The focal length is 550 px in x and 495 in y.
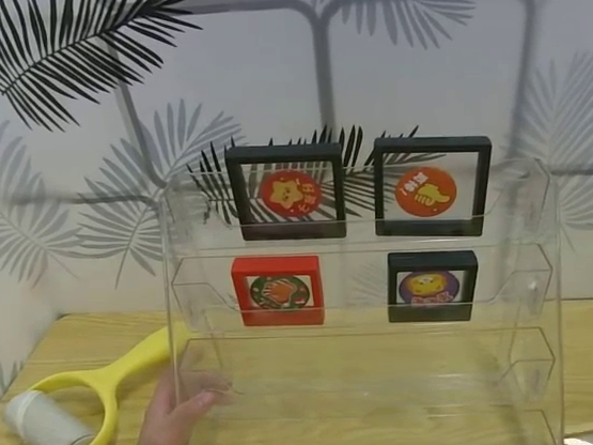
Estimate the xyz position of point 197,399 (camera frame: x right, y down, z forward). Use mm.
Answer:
(-80, 158, 443)

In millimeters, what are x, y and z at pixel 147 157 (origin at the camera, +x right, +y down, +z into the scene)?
(-155, -75, 604)

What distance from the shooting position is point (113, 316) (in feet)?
2.42

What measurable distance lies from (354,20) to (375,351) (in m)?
0.38

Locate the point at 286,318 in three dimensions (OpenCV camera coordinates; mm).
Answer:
(-8, 93, 475)

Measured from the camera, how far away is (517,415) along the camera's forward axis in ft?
1.69

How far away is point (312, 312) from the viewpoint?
0.47 meters

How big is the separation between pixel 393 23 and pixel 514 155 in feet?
0.64

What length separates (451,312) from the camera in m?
0.46

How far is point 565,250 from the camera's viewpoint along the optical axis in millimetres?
627

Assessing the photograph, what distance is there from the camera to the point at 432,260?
0.43 meters

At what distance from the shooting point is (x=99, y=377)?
21.95 inches

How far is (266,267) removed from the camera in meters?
0.44

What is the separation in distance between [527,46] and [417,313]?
297mm

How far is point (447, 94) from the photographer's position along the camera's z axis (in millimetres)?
540
